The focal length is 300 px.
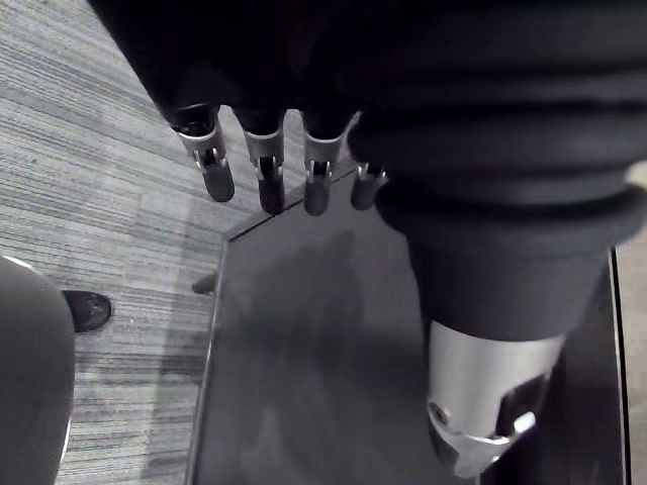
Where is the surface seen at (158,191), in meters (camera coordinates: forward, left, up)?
(0.601, 0.340, 0.119)

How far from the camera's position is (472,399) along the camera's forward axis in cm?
7.9

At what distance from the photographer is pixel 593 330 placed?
10.8cm

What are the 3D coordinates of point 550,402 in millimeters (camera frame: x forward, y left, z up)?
(115, -83, -57)

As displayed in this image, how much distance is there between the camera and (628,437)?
9.5 centimetres

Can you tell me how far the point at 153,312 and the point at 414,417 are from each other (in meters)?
0.56

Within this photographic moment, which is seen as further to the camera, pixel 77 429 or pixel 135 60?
pixel 77 429

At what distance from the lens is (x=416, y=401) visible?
163mm

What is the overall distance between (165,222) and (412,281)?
22.53 inches

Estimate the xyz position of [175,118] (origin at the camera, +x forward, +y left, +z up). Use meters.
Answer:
(0.095, 0.049, 0.042)

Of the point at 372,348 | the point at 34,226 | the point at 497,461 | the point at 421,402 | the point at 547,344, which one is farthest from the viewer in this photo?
the point at 34,226

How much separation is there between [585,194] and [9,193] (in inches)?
27.47

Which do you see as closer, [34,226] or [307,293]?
[307,293]

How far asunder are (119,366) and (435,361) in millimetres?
633

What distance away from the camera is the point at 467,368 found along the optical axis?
7.5cm

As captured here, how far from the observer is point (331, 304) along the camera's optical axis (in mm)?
243

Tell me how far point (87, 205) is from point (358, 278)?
55.4 centimetres

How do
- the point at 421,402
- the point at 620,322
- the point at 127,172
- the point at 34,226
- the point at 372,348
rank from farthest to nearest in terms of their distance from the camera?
the point at 127,172 → the point at 34,226 → the point at 372,348 → the point at 421,402 → the point at 620,322

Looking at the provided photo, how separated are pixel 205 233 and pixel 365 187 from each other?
1.892 feet

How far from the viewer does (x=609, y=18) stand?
0.03 meters

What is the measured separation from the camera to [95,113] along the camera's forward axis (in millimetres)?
553

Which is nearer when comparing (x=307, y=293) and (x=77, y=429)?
(x=307, y=293)

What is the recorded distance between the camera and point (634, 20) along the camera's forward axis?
33mm
